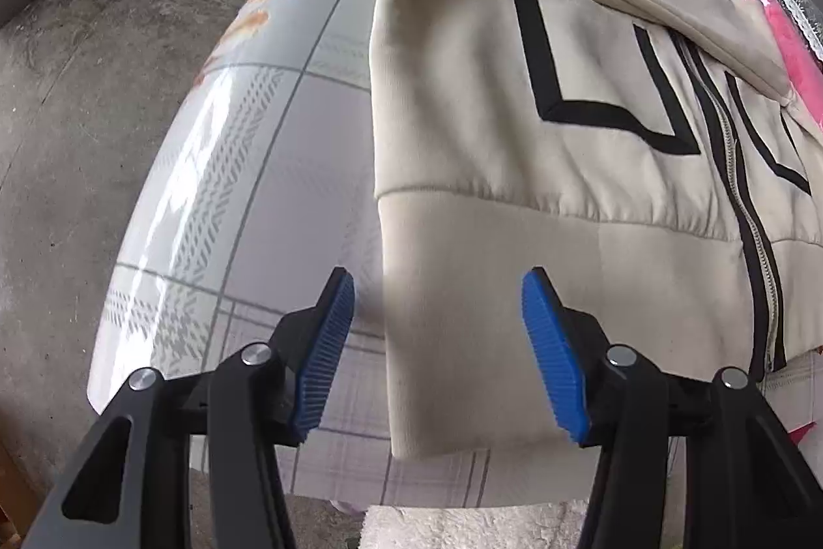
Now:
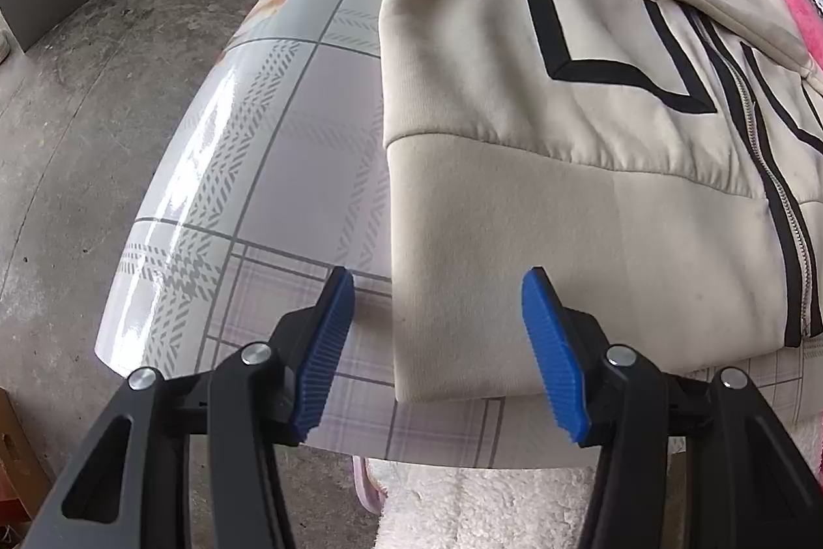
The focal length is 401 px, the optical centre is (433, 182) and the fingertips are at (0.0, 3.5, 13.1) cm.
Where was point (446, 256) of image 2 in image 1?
[439, 318]
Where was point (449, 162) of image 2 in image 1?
[444, 220]
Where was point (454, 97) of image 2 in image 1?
[448, 145]
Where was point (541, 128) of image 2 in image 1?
[531, 178]
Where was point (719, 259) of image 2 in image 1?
[693, 307]
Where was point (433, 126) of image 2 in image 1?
[429, 181]
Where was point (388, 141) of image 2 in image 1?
[379, 193]
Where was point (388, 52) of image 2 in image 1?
[379, 91]
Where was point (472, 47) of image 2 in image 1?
[465, 85]
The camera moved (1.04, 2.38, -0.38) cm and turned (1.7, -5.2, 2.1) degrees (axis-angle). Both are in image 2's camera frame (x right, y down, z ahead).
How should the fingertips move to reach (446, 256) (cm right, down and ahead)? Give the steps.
Same point in image 1: (439, 318)
Lens distortion: small
Without the rotation = (439, 318) rotated by (-1.7, 5.2, -2.1) degrees = (481, 331)
Disparity in y = 331 - 256 = 75 px
Pixels from centre = 331 - 182 = 149 px
Depth = (focal length · move down - pixels from centre · move ahead) / disparity = (401 · 2.38 - 149 · (-0.38)) / 75 = (954.38 - (-56.62)) / 75 = 1011 / 75 = 13.5 cm
Right of the camera = (x - centre x) · depth / focal length = (446 - 433) · 13.5 / 401 = 0.4 cm
Down from the camera = (y - centre y) · depth / focal length = (256 - 182) · 13.5 / 401 = 2.5 cm
From the fingertips = (right, down, depth) - fingertips = (0.4, 2.5, 13.5) - (0.0, 3.5, 13.1) = (0.4, -1.0, 0.4) cm
Between the fingers? maybe
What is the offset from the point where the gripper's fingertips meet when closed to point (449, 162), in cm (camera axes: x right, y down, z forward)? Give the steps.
Same point in image 1: (444, 220)
Lens distortion: small
Without the rotation = (444, 220) rotated by (-1.7, 5.2, -2.1) degrees = (482, 231)
Disparity in y = 231 - 162 = 69 px
Pixels from centre = 231 - 182 = 49 px
Depth = (focal length · move down - pixels from centre · move ahead) / disparity = (401 · 2.38 - 49 · (-0.38)) / 69 = (954.38 - (-18.62)) / 69 = 973 / 69 = 14.1 cm
Right of the camera = (x - centre x) · depth / focal length = (449 - 433) · 14.1 / 401 = 0.6 cm
Down from the camera = (y - centre y) · depth / focal length = (162 - 182) · 14.1 / 401 = -0.7 cm
From the fingertips = (right, down, depth) - fingertips = (0.6, -0.7, 14.1) - (0.0, 3.5, 13.1) = (0.6, -4.2, 1.0) cm
Between the fingers? no
